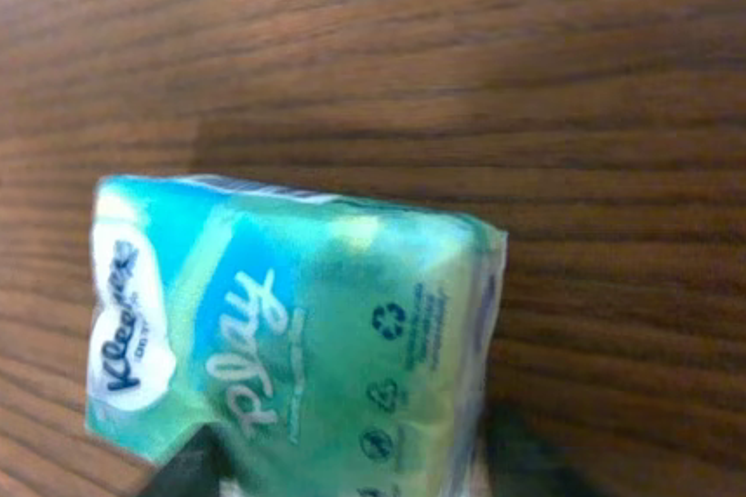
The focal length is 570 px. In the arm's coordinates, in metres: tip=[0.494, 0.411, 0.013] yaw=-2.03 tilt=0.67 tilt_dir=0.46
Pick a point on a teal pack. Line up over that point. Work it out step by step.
Teal pack: at (298, 310)
Spot straight below the gripper: (336, 462)
Offset right in the picture: about 0.003 m
Offset up in the picture: about 0.027 m
Picture right, in the arm's axes = (cos(yaw), sin(yaw)) = (cos(-2.03), sin(-2.03)) = (-0.443, -0.896)
Picture up, in the arm's axes = (-sin(yaw), cos(yaw)) = (0.896, -0.443)
Move = offset right * picture right + offset up * picture up = 0.003 * (-0.443, -0.896) + 0.027 * (0.896, -0.443) = (0.023, -0.015) m
New position = tip + move = (0.494, 0.411) + (0.023, -0.015) = (0.517, 0.396) m
Distance to move = sqrt(0.023^2 + (-0.015)^2) = 0.027 m
Lined up before the move (within 0.02 m)? 0.027 >= 0.02, so no
